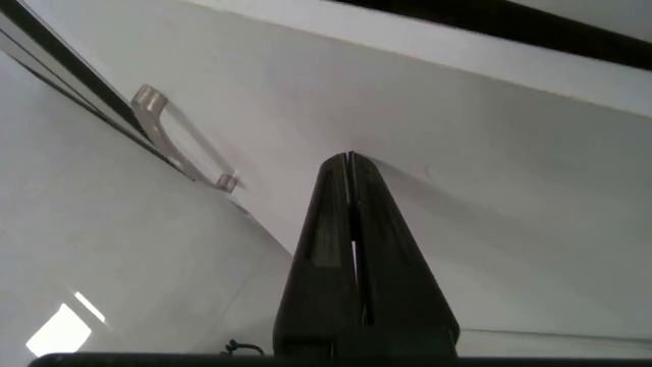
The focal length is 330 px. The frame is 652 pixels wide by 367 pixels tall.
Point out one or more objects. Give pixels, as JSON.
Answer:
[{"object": "handle", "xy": [166, 139]}]

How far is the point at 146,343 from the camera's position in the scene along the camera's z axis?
0.780 metres
